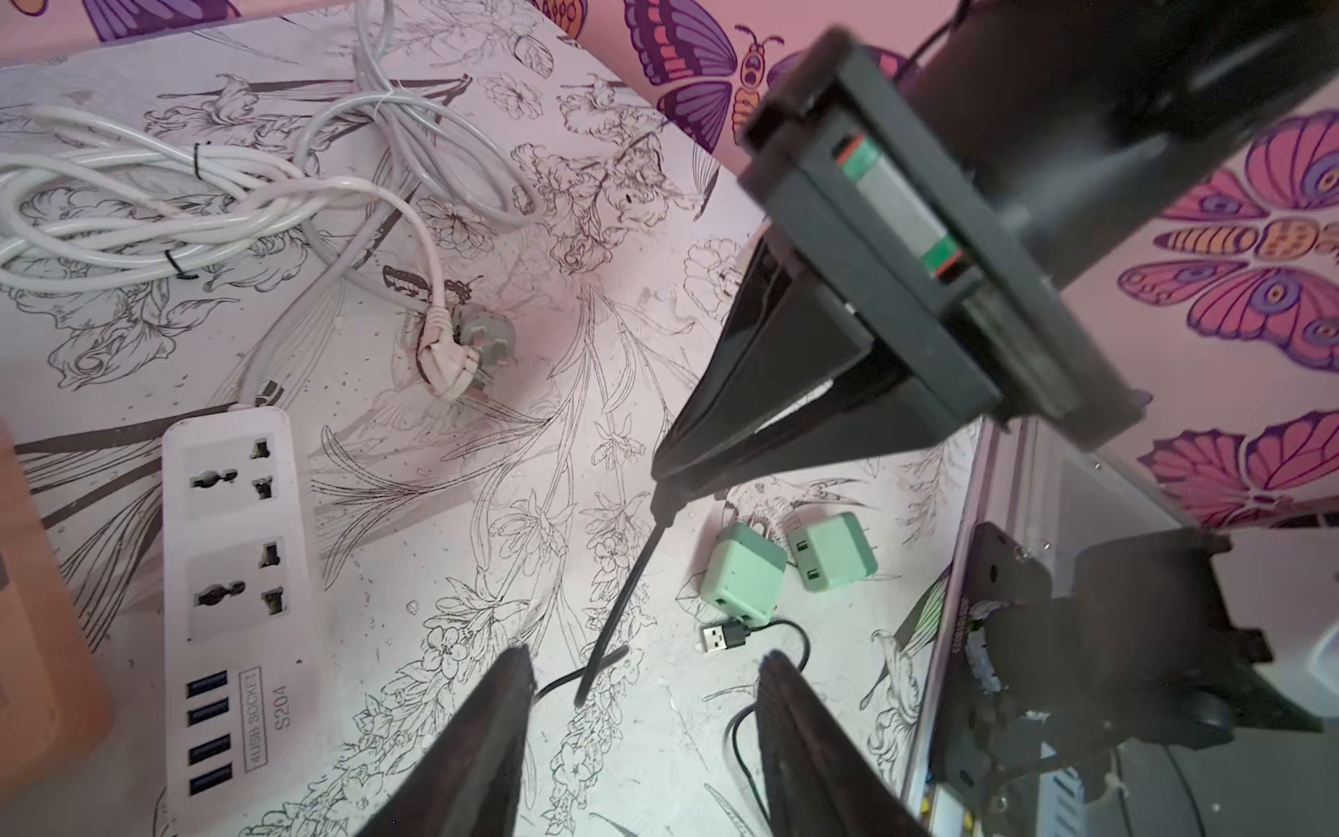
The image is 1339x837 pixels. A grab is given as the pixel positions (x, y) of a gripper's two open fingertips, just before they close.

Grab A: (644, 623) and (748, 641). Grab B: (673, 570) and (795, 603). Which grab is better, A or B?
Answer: B

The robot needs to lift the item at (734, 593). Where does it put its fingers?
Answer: [[688, 578], [782, 596]]

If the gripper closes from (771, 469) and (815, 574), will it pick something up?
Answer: No

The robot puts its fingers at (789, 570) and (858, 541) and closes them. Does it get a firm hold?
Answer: Yes

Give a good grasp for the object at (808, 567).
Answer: [[809, 502], [852, 609]]

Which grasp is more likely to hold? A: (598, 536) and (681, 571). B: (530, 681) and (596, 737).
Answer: A

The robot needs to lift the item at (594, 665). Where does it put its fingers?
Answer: [[586, 614], [632, 638]]

